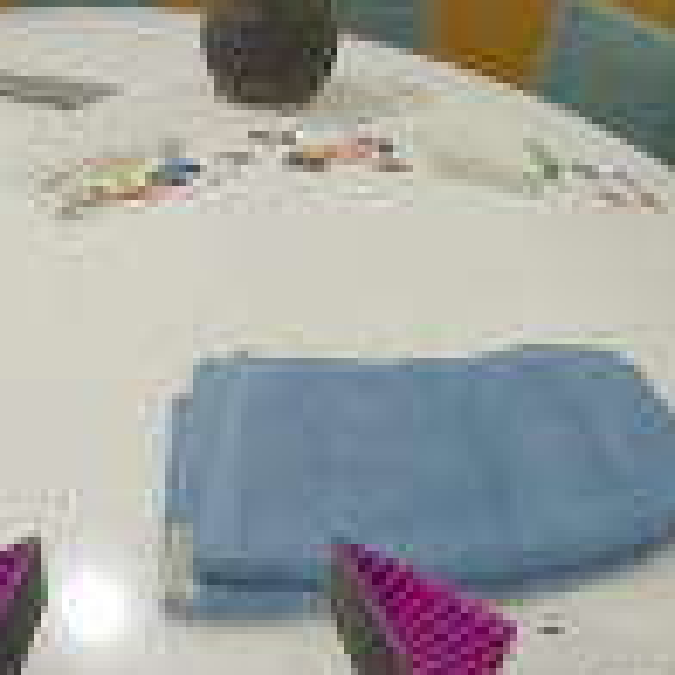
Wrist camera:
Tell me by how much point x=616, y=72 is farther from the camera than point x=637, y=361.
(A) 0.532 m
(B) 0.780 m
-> B
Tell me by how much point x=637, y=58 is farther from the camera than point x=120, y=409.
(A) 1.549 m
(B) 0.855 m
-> B
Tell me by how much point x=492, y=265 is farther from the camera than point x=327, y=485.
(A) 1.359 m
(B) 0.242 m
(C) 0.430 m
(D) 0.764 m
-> B
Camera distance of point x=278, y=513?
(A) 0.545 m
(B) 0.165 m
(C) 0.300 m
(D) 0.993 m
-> C
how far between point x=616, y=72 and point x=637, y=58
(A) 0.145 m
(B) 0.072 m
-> B
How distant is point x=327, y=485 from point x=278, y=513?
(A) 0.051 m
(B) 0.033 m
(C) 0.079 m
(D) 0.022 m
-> B
